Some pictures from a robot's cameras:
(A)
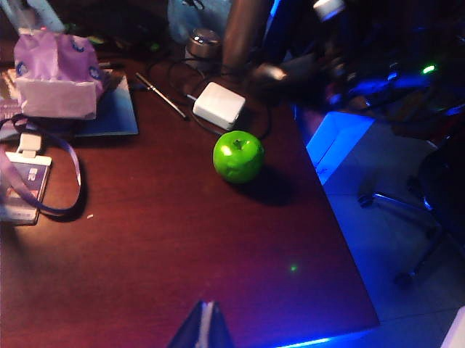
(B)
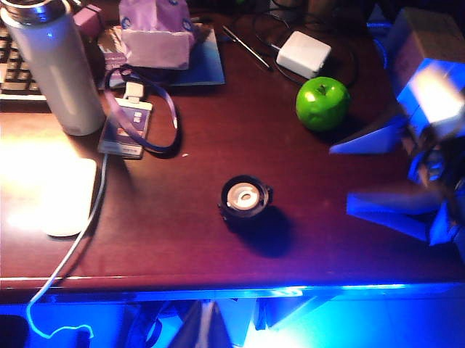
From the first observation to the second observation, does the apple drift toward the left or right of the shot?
right
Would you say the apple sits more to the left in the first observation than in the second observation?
yes
